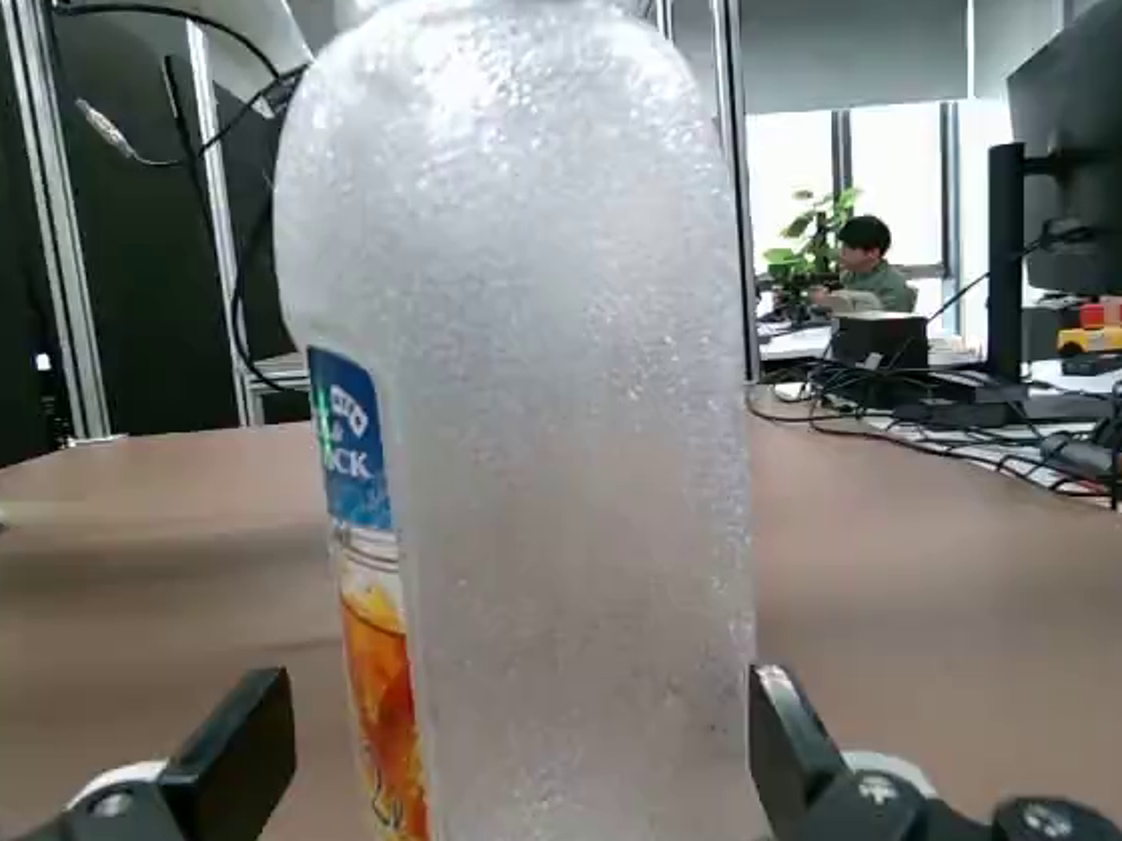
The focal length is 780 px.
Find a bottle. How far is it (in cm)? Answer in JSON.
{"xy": [529, 423], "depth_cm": 11.6}
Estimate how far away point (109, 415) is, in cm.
130.1
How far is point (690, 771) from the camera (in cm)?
13.1
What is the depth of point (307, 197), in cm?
11.8
